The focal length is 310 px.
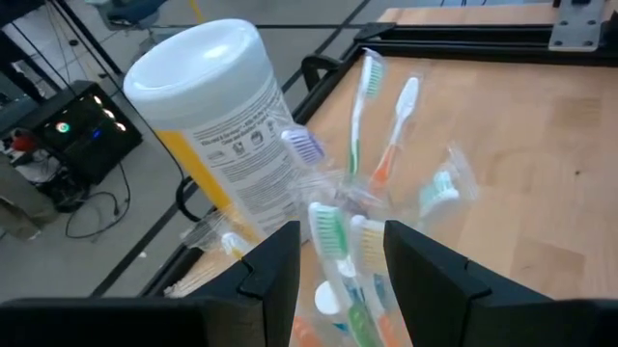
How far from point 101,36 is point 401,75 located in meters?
3.55

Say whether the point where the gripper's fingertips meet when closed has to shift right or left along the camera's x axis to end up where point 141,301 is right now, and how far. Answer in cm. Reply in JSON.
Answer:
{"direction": "left", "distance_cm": 3.0}

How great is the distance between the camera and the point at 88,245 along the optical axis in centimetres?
169.6

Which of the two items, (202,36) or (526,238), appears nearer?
(202,36)

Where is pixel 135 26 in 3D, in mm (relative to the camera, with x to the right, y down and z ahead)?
(-1616, -1380, 2846)

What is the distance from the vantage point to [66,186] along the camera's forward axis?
2.04 meters

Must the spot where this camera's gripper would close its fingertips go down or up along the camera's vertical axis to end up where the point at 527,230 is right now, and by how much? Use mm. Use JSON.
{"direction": "down", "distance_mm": 31}

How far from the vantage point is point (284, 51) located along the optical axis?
2555 mm

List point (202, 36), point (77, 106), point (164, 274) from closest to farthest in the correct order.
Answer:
1. point (202, 36)
2. point (164, 274)
3. point (77, 106)

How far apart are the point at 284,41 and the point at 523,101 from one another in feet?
8.42

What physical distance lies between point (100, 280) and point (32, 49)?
188.3cm

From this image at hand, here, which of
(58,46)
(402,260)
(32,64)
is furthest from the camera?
(58,46)

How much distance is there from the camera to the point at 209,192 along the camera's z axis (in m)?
0.27

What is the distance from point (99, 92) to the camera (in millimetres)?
1996

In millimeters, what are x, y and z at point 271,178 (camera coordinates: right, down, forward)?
(-33, 2, 264)

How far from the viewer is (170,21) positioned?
3.42 m

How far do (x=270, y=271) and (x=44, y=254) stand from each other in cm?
229.3

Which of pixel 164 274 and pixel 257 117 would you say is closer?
pixel 257 117

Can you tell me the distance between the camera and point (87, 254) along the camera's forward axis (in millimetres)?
1654

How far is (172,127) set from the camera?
0.696 ft

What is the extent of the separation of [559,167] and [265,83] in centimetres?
31.0

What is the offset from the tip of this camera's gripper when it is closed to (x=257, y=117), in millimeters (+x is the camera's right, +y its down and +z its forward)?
(-49, -62, 116)

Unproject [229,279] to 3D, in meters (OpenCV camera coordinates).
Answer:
(-0.017, 0.022, 0.066)

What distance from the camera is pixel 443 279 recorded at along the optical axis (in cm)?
6.6

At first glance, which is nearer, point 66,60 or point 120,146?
point 120,146

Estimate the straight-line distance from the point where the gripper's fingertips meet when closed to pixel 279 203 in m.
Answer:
0.18

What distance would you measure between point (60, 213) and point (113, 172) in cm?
39.2
